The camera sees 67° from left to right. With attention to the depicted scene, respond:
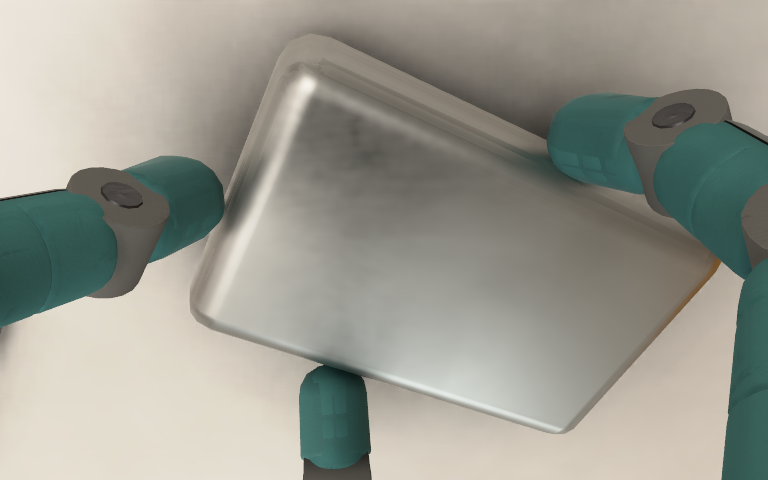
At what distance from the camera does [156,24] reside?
0.495 ft

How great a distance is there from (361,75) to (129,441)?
0.178m

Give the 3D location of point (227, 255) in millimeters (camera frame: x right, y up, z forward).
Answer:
(-42, -4, 155)

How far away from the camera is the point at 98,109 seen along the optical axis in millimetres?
161

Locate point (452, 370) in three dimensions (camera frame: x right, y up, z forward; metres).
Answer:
(0.021, -0.040, 0.180)

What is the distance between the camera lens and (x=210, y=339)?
0.206 m

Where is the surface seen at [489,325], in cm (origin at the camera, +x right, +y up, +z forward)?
(3.1, -2.5, 17.2)

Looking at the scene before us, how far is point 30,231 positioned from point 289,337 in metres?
0.084

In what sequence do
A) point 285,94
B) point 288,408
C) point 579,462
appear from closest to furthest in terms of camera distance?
1. point 285,94
2. point 288,408
3. point 579,462

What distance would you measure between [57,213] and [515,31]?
12.0cm

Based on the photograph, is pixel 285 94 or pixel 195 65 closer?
pixel 285 94

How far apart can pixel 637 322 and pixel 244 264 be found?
116 millimetres

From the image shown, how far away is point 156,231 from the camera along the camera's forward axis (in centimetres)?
11.8

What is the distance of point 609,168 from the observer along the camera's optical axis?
131mm

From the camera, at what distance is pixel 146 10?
14.9cm

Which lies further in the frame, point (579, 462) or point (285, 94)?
point (579, 462)

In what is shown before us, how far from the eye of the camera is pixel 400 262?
0.158 meters

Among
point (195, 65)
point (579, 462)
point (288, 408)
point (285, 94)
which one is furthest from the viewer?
point (579, 462)

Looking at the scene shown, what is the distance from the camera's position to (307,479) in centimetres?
17.0

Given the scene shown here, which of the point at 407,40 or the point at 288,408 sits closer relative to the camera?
the point at 407,40

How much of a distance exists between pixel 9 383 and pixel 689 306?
9.76 inches

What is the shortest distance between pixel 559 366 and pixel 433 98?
94 mm

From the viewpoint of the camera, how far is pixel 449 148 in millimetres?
143
